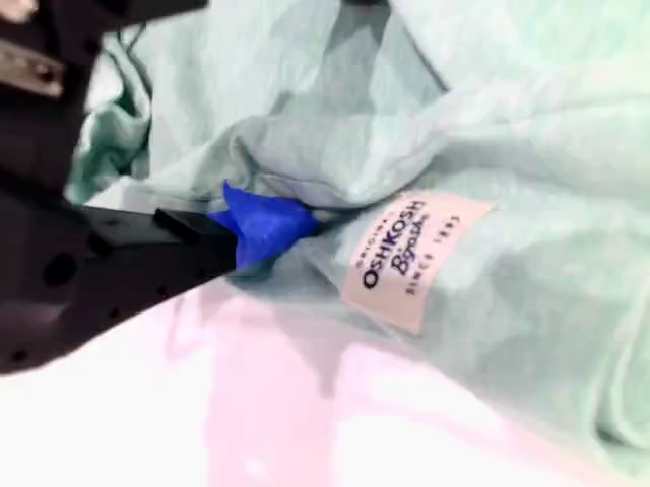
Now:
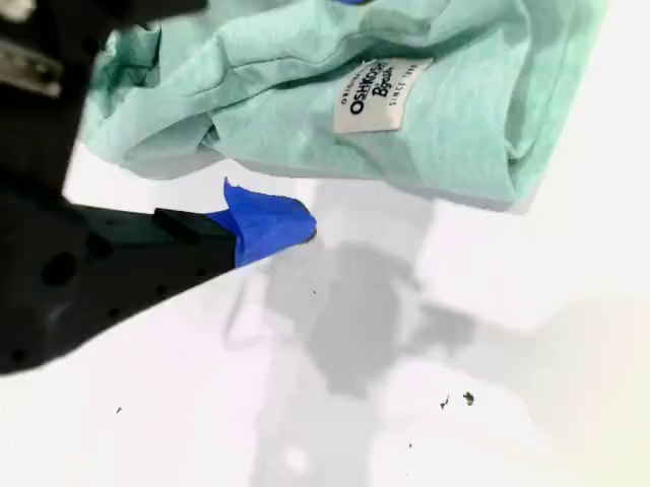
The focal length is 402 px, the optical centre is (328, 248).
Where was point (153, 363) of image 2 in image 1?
[152, 461]
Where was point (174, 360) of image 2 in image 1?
[175, 468]
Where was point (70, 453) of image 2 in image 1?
out of view
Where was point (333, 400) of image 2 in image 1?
out of view
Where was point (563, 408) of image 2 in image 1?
out of view
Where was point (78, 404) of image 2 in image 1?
[75, 471]
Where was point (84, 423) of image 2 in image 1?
out of view
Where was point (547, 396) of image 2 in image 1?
out of view
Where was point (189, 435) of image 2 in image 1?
out of view
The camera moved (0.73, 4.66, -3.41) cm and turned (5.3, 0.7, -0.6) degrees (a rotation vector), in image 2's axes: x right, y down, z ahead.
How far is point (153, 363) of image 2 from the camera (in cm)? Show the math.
Match in image 1: (152, 461)
Lens distortion: small
Corrected for the turn = (152, 461) rotated by (-5.3, -0.7, 0.6) degrees = (133, 511)
Parallax in y = 511 - 363 = 148 px
Pixels from centre = 511 - 248 = 263 px
Depth = (focal length · move down - pixels from centre · move ahead) / parallax = (402 · 4.66 - 263 · (-3.41)) / 148 = (1873.32 - (-896.83)) / 148 = 2770.15 / 148 = 18.7 cm
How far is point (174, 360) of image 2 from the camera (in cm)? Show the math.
Match in image 1: (175, 468)
Lens distortion: small
Corrected for the turn = (175, 468) rotated by (-5.3, -0.7, 0.6) degrees = (158, 519)
Parallax in y = 519 - 360 = 159 px
Pixels from centre = 519 - 248 = 271 px
Depth = (focal length · move down - pixels from centre · move ahead) / parallax = (402 · 4.66 - 271 · (-3.41)) / 159 = (1873.32 - (-924.11)) / 159 = 2797.43 / 159 = 17.6 cm
